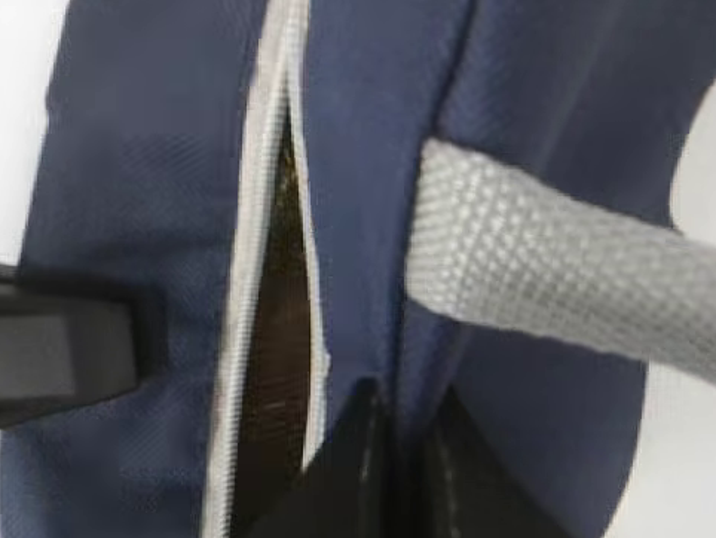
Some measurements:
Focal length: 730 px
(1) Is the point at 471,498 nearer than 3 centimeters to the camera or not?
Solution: no
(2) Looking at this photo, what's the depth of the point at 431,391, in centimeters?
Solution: The depth is 9.7 centimeters.
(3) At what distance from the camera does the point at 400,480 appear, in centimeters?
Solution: Roughly 9.8 centimeters.
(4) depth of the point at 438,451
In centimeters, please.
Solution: The depth is 9.1 centimeters.
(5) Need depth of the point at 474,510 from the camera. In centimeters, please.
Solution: The camera is 7.8 centimeters from the point at 474,510.
